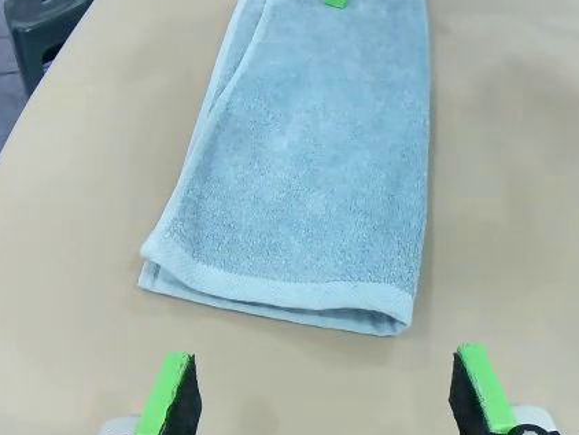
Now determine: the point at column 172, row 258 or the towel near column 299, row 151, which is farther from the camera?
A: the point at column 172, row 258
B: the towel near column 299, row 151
B
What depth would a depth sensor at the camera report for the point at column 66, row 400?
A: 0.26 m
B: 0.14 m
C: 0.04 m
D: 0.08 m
A
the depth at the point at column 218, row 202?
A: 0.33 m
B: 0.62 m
A
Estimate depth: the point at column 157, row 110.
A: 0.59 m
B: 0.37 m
B
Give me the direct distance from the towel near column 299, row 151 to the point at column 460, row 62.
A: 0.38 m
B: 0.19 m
B
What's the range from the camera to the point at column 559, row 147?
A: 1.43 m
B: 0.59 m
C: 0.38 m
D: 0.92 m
C
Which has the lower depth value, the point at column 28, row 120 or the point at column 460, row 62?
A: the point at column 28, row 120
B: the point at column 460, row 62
A
